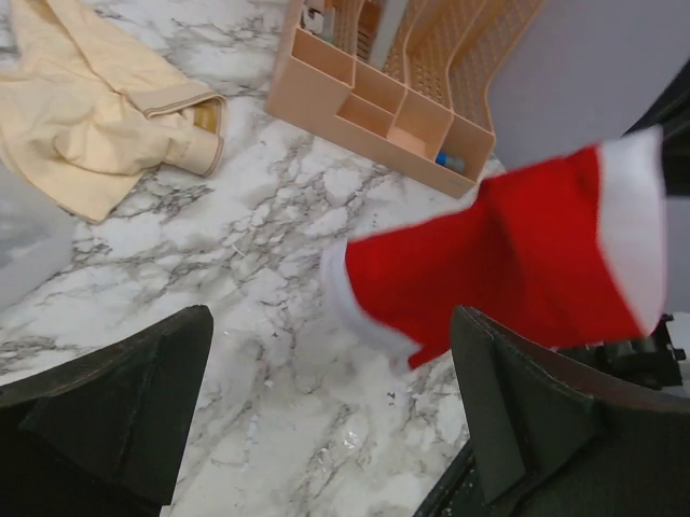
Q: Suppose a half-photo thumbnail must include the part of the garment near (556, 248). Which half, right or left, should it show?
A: right
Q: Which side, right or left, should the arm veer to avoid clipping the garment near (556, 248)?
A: left
